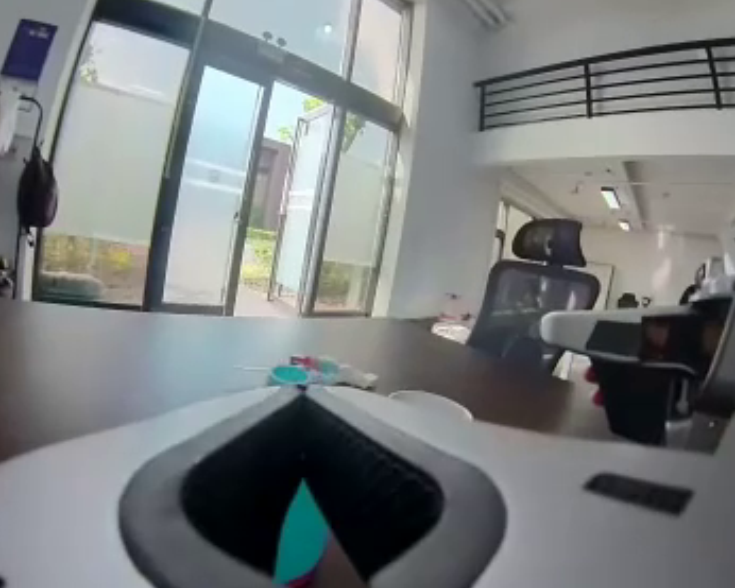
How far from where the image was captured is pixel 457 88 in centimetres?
371.4

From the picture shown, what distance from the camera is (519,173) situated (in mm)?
4907

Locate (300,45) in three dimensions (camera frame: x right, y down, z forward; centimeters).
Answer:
(-56.2, -241.7, 249.2)

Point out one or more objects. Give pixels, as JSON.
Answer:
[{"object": "teal container", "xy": [298, 529]}]

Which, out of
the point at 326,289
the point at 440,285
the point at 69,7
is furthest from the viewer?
the point at 440,285

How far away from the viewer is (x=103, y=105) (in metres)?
1.604

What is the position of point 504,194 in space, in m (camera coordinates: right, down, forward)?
(2.299, -1.551, 5.086)

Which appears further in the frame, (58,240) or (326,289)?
(326,289)

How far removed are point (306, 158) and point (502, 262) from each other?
2.480 metres

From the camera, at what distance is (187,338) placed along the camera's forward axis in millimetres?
518

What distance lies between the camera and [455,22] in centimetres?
348.3

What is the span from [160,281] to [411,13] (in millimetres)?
4360

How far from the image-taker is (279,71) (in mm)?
2408

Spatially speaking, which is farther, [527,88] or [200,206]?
[527,88]

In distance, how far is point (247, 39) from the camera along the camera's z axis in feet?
6.945

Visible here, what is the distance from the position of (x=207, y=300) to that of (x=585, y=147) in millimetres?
4239

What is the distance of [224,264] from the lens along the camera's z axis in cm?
265.2

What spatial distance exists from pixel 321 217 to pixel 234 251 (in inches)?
37.93
